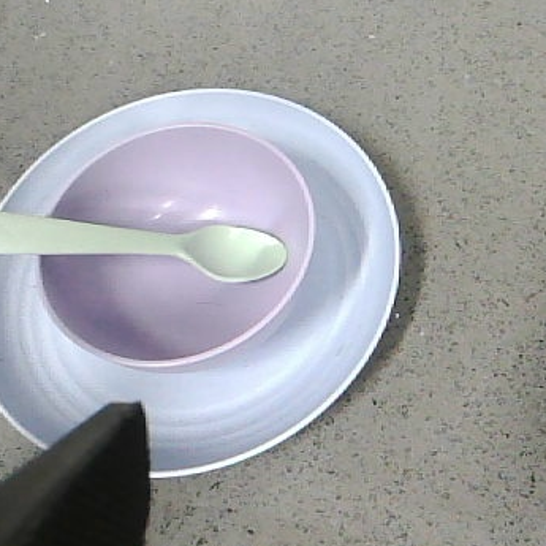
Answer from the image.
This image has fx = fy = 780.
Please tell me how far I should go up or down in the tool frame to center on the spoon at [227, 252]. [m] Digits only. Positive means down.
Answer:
0.069
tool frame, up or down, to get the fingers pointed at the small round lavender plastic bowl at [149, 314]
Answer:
down
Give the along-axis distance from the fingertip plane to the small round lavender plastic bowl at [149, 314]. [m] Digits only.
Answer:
0.265
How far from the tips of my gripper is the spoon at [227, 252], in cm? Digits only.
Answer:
29.8
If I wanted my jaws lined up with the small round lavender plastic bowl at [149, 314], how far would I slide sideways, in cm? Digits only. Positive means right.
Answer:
-11.1
